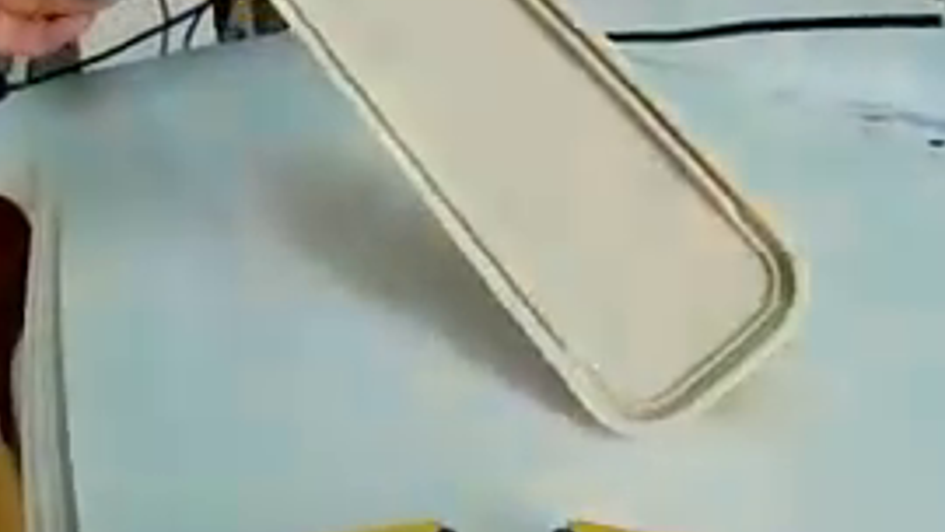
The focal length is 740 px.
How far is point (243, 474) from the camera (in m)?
0.137
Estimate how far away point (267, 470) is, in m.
0.139
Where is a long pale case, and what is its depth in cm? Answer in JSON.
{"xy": [638, 267], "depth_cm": 16.1}
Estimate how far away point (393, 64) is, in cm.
18.0
